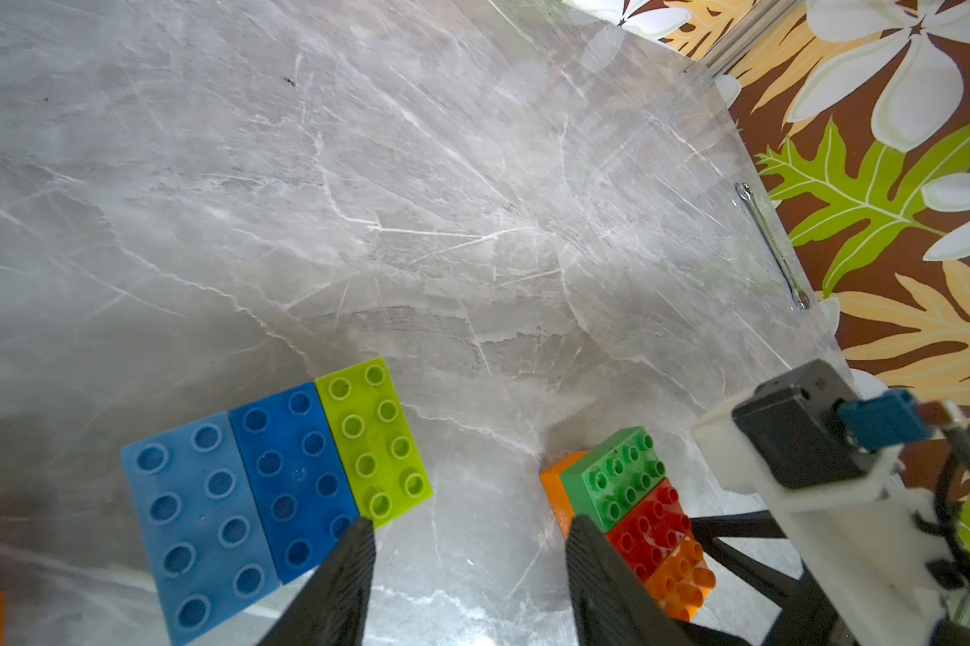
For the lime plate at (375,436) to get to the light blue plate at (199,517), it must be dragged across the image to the left.
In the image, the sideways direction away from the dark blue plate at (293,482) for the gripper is right.
